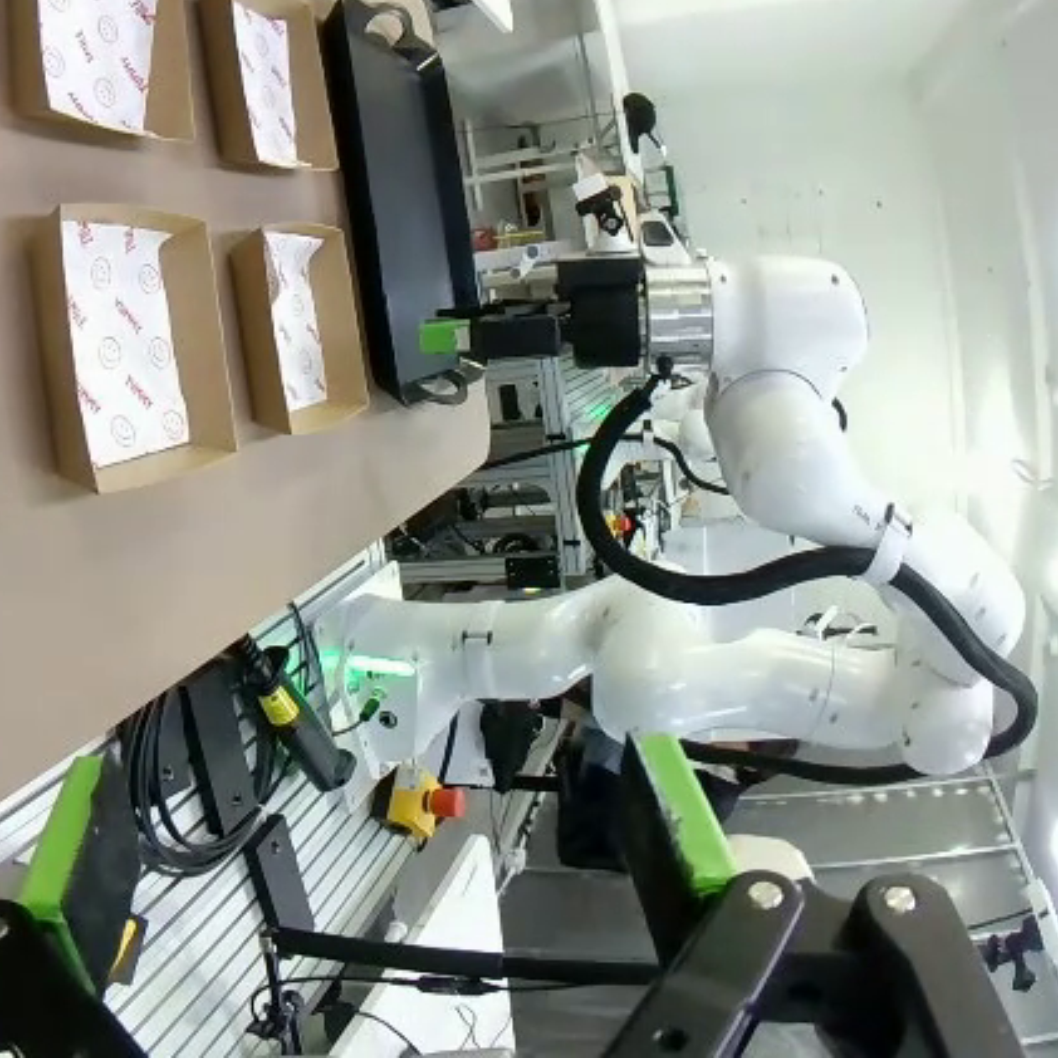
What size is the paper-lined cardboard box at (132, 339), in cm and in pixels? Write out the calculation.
True size ≈ 15.7 cm
Edge pixels: (115, 204), (150, 483)
Size in pixels = √((150 − 115)² + (483 − 204)²) = 281 px
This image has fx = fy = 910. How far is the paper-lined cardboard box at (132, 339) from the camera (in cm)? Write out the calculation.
Depth = focal length × true size / size in pixels = 910 × 15.7 / 281 = 50.8 cm
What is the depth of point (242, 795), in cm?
79.6
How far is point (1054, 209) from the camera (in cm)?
259.5
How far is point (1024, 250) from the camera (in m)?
2.90
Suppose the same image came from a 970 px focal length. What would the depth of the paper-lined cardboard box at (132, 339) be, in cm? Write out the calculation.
Depth = focal length × true size / size in pixels = 970 × 15.7 / 281 = 54.2 cm
